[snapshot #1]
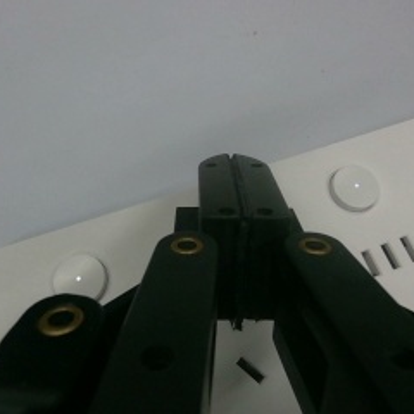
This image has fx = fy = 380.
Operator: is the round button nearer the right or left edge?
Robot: Right.
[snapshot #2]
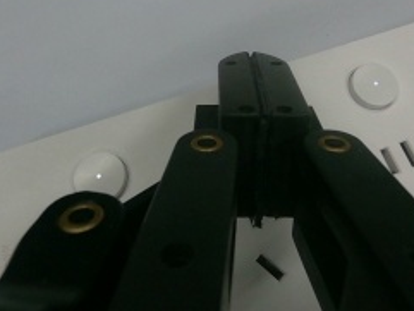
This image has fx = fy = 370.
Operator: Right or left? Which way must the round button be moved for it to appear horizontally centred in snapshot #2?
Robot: Left.
